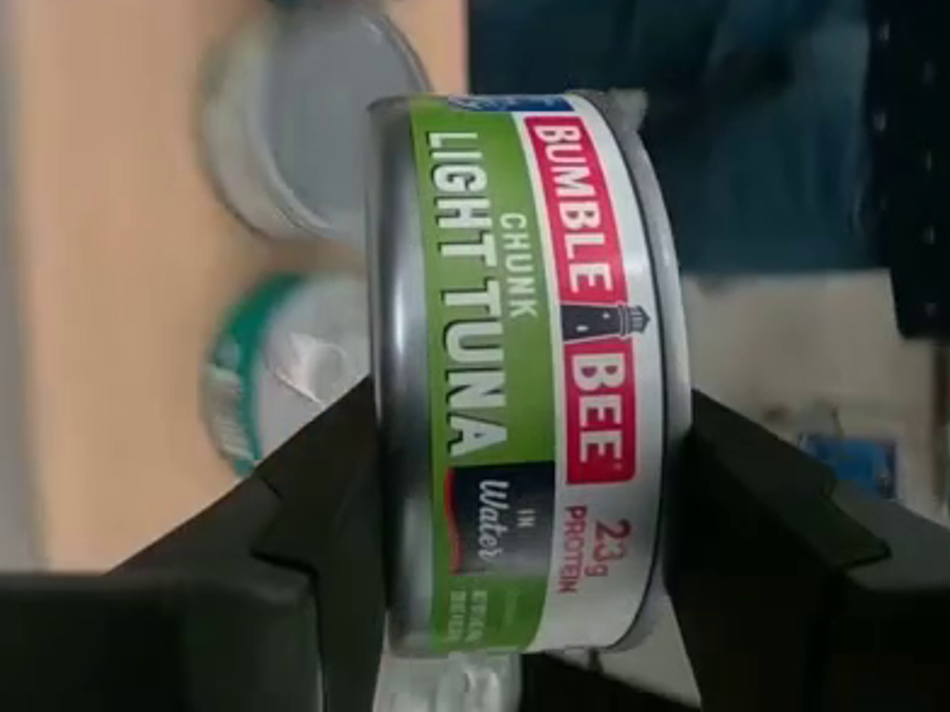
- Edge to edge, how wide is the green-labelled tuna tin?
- It's about 0.034 meters across.
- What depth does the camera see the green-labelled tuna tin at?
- 0.083 meters from the camera.
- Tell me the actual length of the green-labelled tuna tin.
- It comes to about 0.069 meters.
